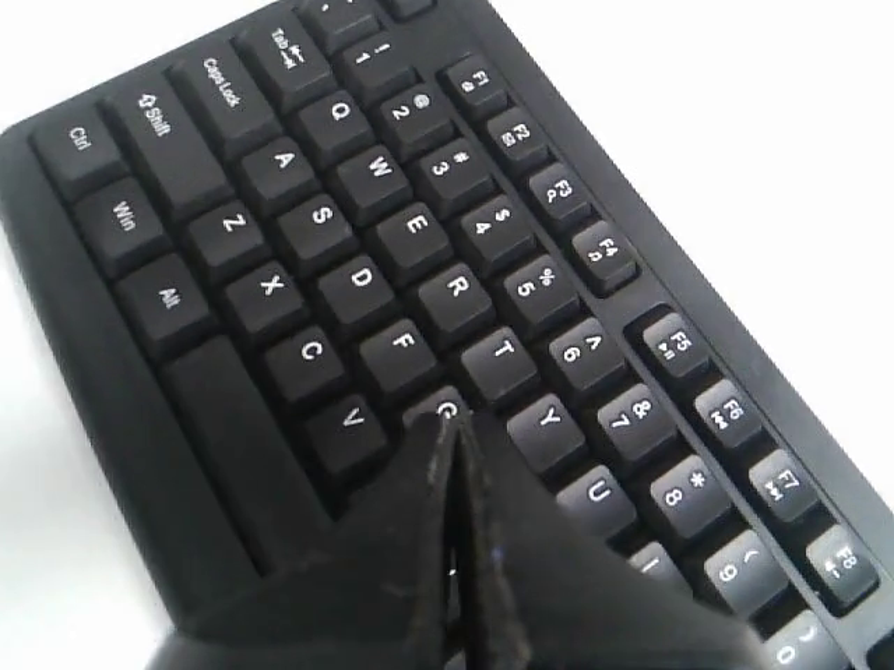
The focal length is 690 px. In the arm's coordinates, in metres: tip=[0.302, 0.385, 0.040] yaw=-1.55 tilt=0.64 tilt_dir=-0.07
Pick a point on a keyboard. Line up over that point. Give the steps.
Keyboard: at (337, 222)
Going straight down, the gripper lands at: (440, 503)
Gap right in the picture ≈ -0.026 m
Gap up in the picture ≈ 0.066 m
Picture right, in the arm's axes = (cos(yaw), sin(yaw)) = (cos(-1.55), sin(-1.55)) = (0.021, -1.000)
Picture up, in the arm's axes = (-sin(yaw), cos(yaw)) = (1.000, 0.021)
Move = gap right × picture right + gap up × picture up = -0.026 × (0.021, -1.000) + 0.066 × (1.000, 0.021) = (0.065, 0.027) m
New position = tip + move = (0.302, 0.385) + (0.065, 0.027) = (0.367, 0.412) m
Distance to move = √(0.065² + 0.027²) = 0.070 m
Lined up to begin with (within 0.02 m)? 0.070 ≥ 0.02, so no
